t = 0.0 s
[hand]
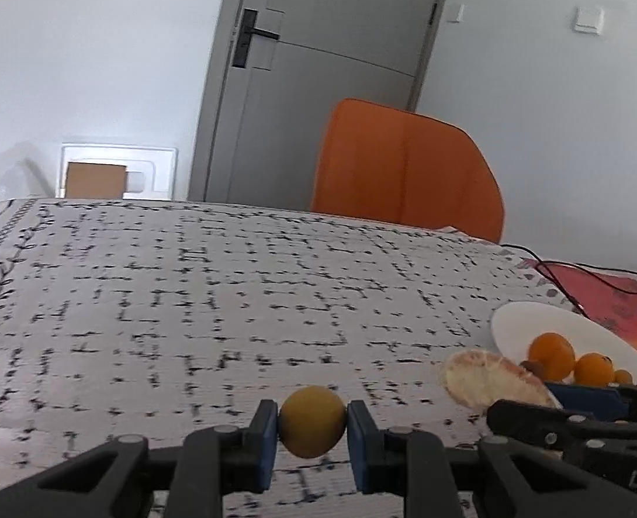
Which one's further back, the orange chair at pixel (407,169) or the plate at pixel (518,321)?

orange chair

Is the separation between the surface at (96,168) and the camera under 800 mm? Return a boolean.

False

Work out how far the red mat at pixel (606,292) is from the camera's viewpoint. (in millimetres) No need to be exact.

638

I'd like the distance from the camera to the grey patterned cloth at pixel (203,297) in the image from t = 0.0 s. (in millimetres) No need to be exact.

320

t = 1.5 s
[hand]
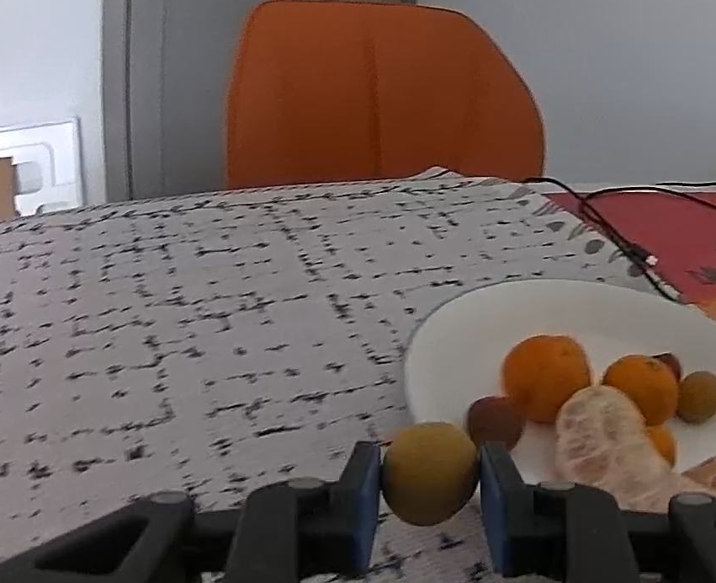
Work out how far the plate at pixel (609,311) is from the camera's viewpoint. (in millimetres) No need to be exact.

330

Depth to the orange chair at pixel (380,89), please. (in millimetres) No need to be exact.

830

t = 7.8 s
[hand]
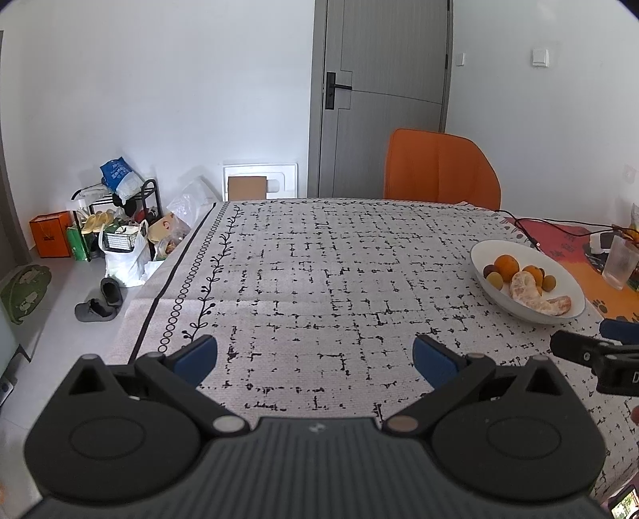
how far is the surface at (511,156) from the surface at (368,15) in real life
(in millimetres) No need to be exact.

1156

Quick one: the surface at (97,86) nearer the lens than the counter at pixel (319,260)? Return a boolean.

False

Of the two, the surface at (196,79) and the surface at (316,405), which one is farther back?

surface at (196,79)

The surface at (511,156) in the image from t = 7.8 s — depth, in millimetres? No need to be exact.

1116

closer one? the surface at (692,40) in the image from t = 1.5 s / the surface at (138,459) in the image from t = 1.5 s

surface at (138,459) in the image from t = 1.5 s

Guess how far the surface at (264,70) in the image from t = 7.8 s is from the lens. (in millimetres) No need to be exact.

1428

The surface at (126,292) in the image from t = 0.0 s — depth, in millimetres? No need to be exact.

303

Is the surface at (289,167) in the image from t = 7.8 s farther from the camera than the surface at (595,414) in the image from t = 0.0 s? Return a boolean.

True

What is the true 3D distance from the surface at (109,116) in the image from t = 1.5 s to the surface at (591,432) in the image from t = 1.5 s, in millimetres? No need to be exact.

1584

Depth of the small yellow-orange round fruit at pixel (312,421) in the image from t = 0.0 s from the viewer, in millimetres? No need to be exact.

137

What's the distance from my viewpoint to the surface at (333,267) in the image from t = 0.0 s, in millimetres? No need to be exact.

421

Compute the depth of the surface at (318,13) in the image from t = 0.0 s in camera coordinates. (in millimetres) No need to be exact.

1510

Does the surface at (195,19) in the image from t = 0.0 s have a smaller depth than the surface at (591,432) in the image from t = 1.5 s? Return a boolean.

False

